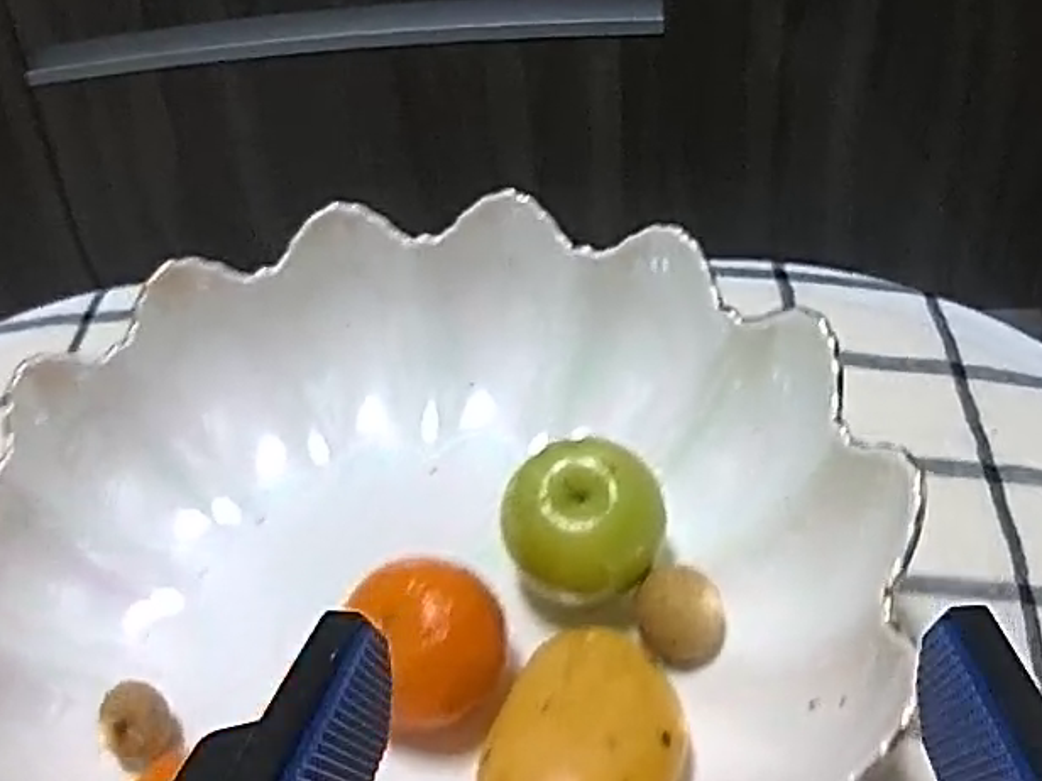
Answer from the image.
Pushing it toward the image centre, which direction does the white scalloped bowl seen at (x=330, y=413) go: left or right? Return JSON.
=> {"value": "right"}
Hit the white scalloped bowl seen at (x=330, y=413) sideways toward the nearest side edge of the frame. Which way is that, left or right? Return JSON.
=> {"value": "left"}
